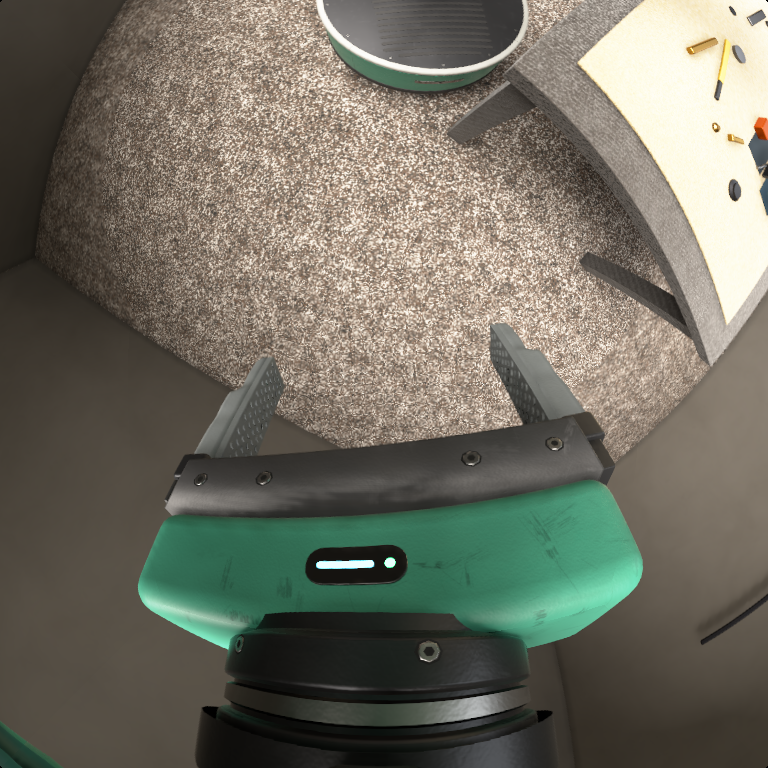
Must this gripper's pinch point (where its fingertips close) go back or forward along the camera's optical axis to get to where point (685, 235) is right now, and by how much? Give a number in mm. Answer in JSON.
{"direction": "forward", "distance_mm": 209}

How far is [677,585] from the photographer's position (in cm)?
96.8

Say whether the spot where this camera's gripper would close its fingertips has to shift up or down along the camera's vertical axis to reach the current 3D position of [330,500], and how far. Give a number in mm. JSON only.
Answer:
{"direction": "down", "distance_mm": 39}

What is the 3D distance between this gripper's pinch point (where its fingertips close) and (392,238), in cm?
102.4

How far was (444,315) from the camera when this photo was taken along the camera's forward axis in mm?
1225

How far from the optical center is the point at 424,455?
0.07 metres

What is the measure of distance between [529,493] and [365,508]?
0.113 feet

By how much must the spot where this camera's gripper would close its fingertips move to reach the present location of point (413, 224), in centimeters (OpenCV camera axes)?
(10.3, -53.6, 86.8)

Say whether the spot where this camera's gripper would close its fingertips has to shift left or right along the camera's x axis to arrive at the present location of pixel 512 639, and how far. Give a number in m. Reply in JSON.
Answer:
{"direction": "right", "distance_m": 0.023}

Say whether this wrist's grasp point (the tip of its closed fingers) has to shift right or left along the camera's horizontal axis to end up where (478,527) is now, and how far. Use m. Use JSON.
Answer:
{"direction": "right", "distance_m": 0.019}

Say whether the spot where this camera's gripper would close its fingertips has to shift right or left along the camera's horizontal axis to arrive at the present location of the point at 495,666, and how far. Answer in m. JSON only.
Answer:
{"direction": "right", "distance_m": 0.018}

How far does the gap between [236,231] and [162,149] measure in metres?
0.49

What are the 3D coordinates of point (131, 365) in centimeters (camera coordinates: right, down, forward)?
(-107.8, -7.9, 110.3)

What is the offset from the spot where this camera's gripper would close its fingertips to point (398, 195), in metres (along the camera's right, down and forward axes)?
(0.050, -0.622, 0.811)

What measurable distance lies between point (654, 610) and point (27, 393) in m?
2.98

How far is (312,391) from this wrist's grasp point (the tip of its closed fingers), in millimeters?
1302

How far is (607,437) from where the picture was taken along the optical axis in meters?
1.61

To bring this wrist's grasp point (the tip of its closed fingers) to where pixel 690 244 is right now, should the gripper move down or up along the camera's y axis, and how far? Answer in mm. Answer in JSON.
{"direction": "up", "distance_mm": 249}

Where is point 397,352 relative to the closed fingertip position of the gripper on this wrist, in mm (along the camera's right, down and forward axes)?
(56, -114, 1153)

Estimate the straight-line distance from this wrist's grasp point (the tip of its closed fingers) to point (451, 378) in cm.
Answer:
125.7
